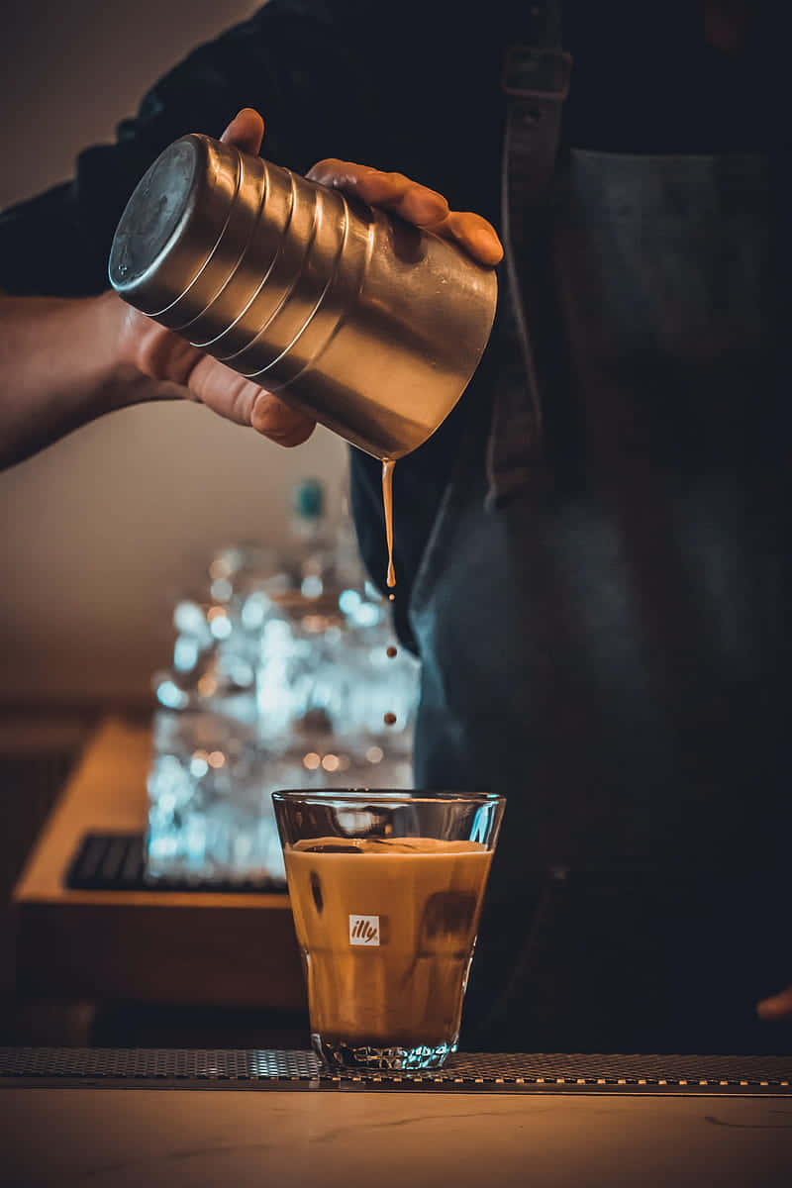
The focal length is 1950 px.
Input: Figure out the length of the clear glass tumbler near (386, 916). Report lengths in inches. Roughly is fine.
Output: 4 in
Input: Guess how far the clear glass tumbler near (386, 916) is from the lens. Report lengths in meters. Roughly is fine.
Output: 0.67 m
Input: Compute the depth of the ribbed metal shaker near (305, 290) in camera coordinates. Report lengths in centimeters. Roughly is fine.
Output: 67 cm
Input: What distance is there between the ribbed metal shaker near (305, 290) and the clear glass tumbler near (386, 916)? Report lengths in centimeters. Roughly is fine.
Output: 22 cm
